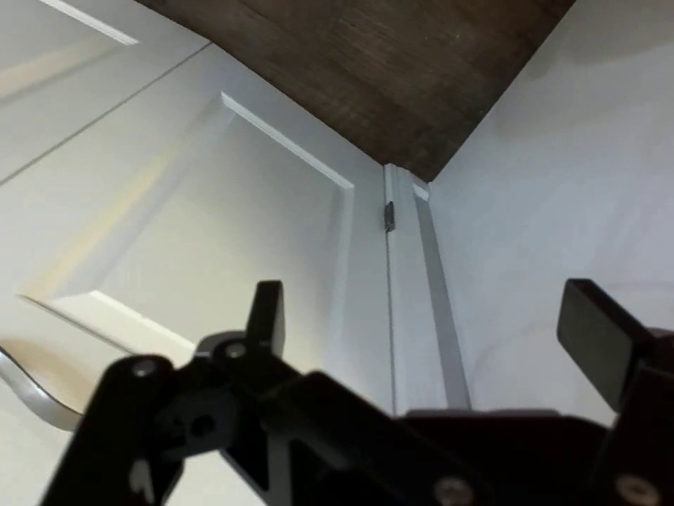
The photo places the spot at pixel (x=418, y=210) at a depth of one hundred seven centimetres.
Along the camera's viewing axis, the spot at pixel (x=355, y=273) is seventy-five centimetres out.
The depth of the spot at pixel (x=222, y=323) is fifty centimetres.
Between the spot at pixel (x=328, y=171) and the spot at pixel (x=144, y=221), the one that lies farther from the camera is the spot at pixel (x=328, y=171).
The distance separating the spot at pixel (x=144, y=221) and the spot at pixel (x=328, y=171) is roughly forty-eight centimetres.
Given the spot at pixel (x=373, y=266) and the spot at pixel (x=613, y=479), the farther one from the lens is the spot at pixel (x=373, y=266).
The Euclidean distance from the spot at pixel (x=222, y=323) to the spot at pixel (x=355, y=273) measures twenty-eight centimetres.
